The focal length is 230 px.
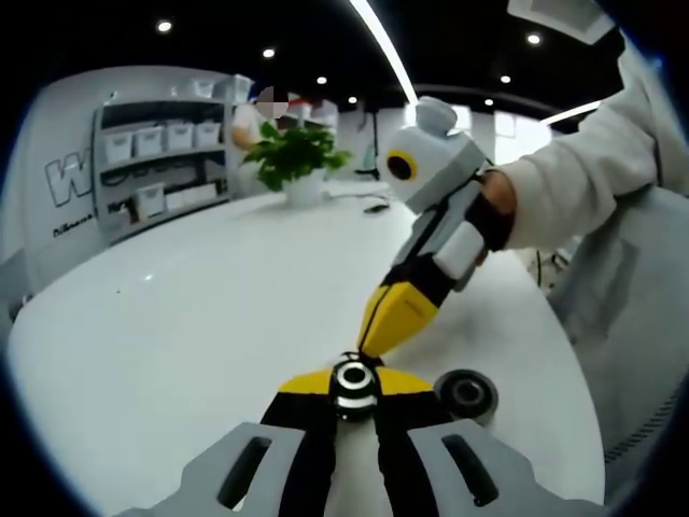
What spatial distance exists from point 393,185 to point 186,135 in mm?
2281

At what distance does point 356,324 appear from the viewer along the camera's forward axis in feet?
0.640

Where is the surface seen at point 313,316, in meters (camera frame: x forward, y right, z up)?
(0.207, -0.034, -0.048)

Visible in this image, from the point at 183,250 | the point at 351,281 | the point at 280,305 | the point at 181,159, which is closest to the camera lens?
the point at 280,305

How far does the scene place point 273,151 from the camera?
0.641m

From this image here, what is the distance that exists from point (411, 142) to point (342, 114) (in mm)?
5527

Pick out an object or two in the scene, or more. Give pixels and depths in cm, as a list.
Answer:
- metal wheel (354, 383): 11.8 cm

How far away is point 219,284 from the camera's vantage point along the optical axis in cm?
26.1

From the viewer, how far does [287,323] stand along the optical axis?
0.196 m

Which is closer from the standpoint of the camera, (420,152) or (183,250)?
(420,152)

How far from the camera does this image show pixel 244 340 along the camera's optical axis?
173 mm

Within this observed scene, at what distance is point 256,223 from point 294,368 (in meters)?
0.501

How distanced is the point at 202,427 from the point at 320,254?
0.282 m

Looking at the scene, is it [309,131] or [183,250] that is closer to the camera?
[183,250]

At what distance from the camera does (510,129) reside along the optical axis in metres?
3.532

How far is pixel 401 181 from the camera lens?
176 mm

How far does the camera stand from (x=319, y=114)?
367.2 cm

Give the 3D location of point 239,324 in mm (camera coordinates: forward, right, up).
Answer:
(192, -104, -57)
